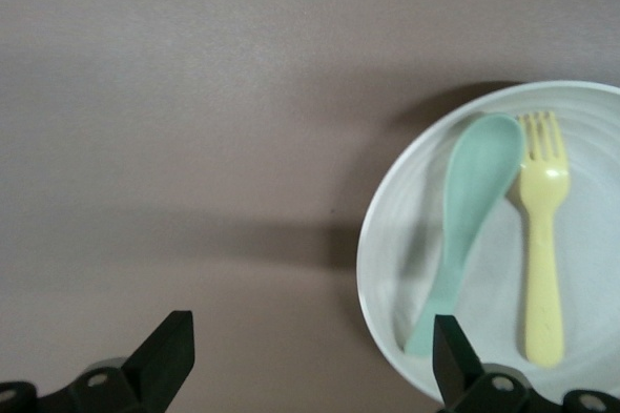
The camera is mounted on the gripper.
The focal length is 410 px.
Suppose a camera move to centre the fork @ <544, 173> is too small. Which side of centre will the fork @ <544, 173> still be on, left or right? Right.
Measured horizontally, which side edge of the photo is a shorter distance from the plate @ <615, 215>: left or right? Right.
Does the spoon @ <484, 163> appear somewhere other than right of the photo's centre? No.
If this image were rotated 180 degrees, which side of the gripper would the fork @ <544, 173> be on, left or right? Left.
